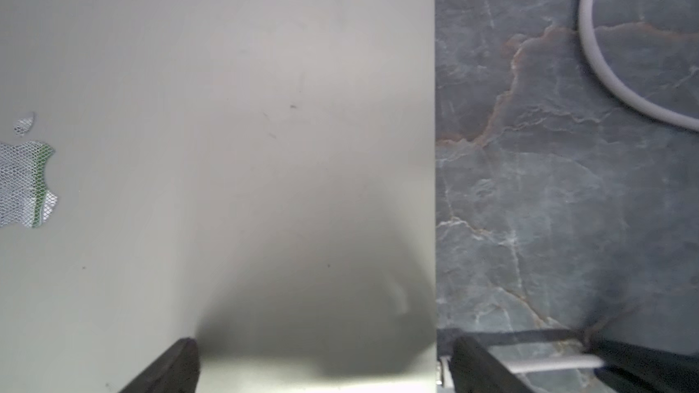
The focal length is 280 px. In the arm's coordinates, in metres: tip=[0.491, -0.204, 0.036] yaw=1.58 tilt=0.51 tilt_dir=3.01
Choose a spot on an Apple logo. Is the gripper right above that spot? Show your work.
Apple logo: pixel (9, 192)
Where the gripper would land: (316, 342)
Error right in the image: about -0.107 m
Error up in the image: about 0.053 m
Image right, in the arm's axes = (cos(yaw), sin(yaw)) = (cos(1.58), sin(1.58)) = (-0.009, 1.000)
Image up, in the arm's axes = (-sin(yaw), cos(yaw)) = (-1.000, -0.009)
Move = error right * image right + error up * image up = -0.107 * (-0.009, 1.000) + 0.053 * (-1.000, -0.009) = (-0.052, -0.107) m
New position = tip + move = (0.491, -0.204) + (-0.052, -0.107) = (0.439, -0.311) m
Distance to move = sqrt((-0.052)^2 + (-0.107)^2) = 0.119 m
Lined up (within 0.02 m)? 0.119 >= 0.02, so no
